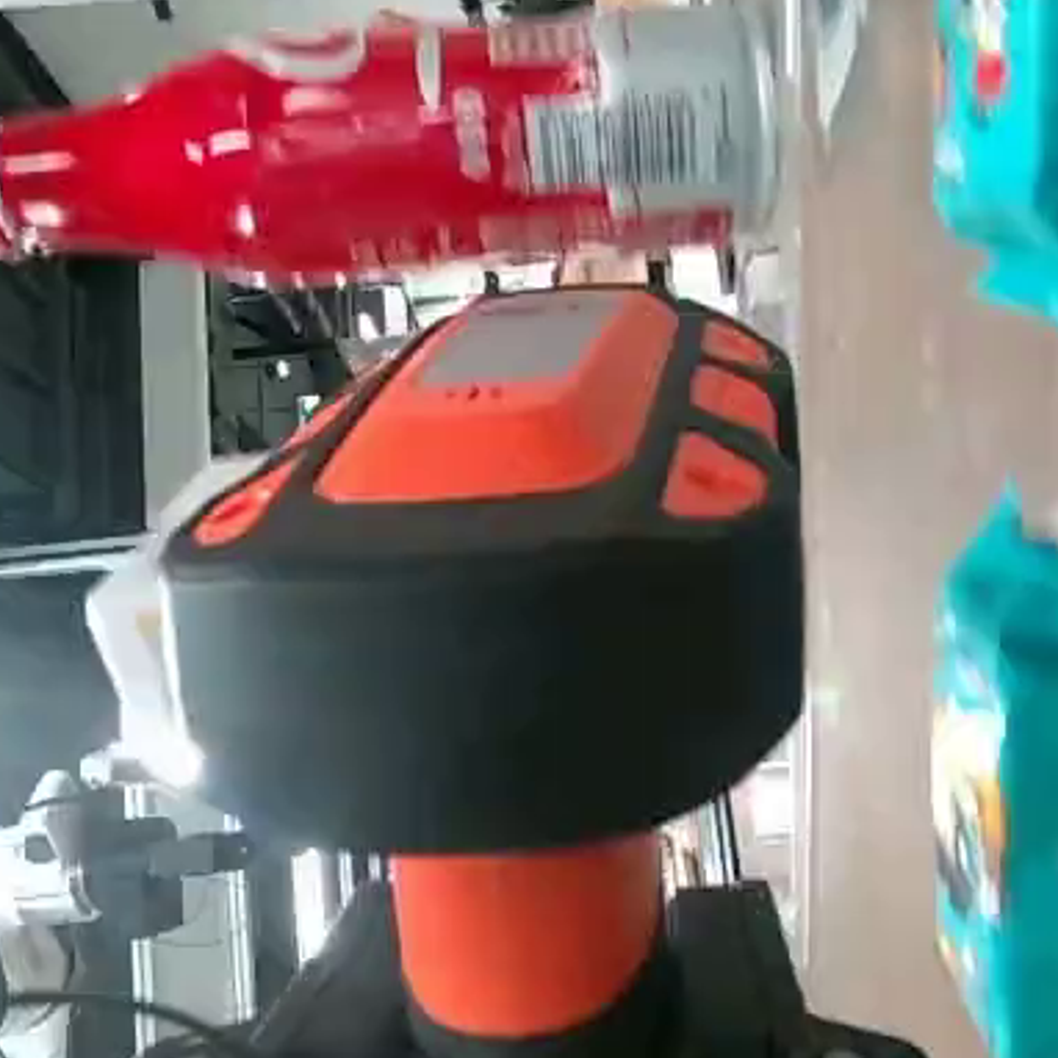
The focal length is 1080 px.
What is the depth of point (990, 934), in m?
0.206
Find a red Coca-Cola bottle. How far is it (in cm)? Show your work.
Position in the image: (386, 145)
Endpoints: (325, 36), (345, 270)
Apparent size = √((345 - 325)² + (270 - 36)²) = 235 px
Actual size ≈ 4.7 cm
Distance from the camera = focal length × actual size / apparent size = 1080 × 4.7 / 235 = 21.6 cm
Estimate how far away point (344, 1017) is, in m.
0.114
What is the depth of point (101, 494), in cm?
555.3
